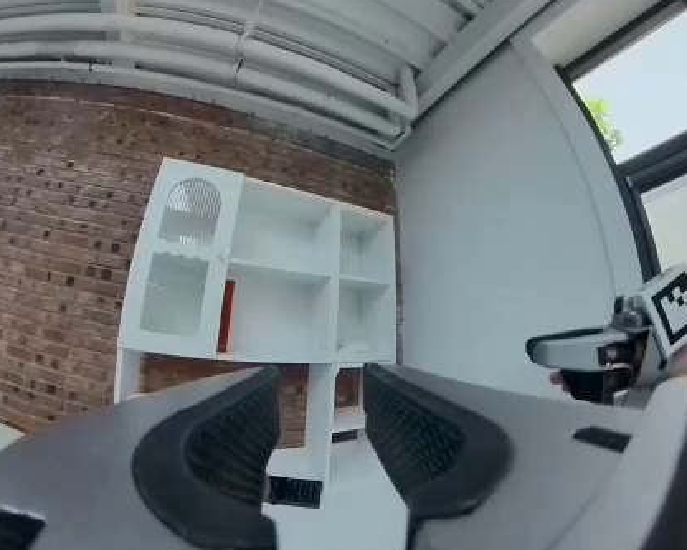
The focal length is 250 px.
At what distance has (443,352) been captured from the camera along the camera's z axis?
3.981 feet

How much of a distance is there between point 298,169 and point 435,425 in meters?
1.427

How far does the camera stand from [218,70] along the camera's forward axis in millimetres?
882

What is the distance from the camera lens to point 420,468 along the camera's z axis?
82mm

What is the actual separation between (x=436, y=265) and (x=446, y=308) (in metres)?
0.239

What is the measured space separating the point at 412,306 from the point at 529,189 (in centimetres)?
86.1

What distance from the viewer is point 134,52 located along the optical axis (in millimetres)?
672

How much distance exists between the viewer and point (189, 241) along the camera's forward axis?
73.4 cm

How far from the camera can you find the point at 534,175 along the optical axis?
863 millimetres

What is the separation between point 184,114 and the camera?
102.7 cm

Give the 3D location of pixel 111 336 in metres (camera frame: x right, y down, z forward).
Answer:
(-0.932, 0.272, 0.768)

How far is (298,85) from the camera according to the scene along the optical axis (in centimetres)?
105.3

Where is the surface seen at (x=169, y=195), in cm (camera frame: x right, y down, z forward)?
(-58.4, -26.0, 69.6)

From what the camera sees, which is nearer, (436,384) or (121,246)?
(436,384)

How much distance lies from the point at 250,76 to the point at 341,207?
2.653 ft

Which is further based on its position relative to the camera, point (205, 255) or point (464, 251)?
point (464, 251)

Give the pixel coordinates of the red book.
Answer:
[225,316]

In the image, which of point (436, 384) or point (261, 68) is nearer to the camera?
point (436, 384)
